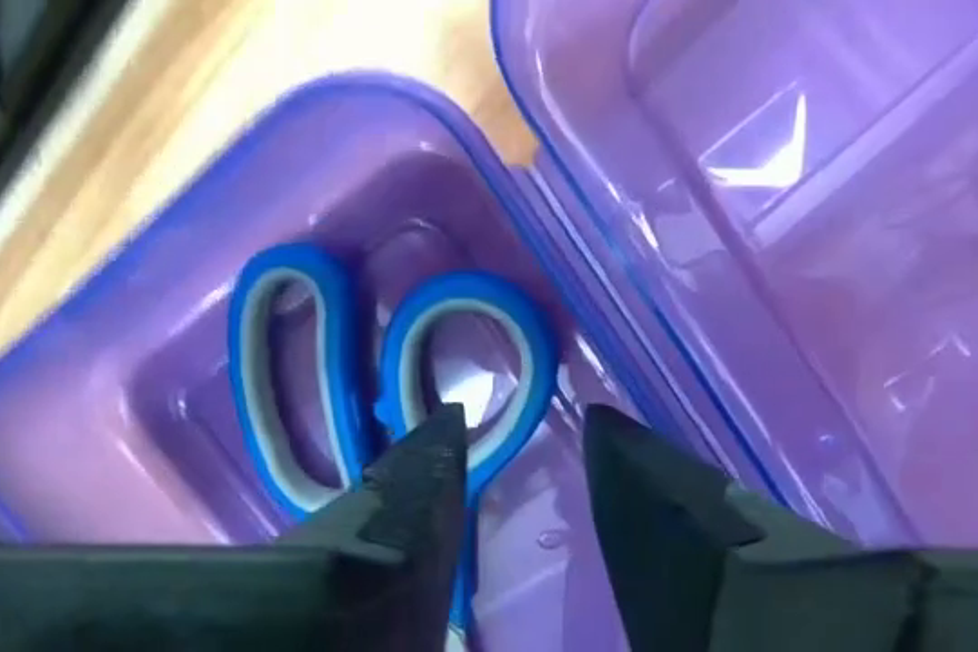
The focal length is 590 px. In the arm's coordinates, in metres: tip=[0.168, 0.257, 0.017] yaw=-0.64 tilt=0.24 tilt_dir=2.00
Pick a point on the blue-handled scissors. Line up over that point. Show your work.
Blue-handled scissors: pixel (381, 408)
Spot straight below the gripper: (543, 411)
Gap right in the picture ≈ -0.037 m
Gap up in the picture ≈ -0.002 m
Picture right, in the arm's axes = (cos(yaw), sin(yaw)) = (cos(-0.64), sin(-0.64)) = (0.802, -0.597)
Picture up, in the arm's axes = (-sin(yaw), cos(yaw)) = (0.597, 0.802)
Move = gap right · picture right + gap up · picture up = -0.037 · (0.802, -0.597) + (-0.002) · (0.597, 0.802) = (-0.031, 0.020) m
New position = tip + move = (0.168, 0.257) + (-0.031, 0.020) = (0.137, 0.277) m
Length of the move = √((-0.031)² + 0.020²) = 0.037 m
Lined up before the move (within 0.02 m)? 0.037 ≥ 0.02, so no
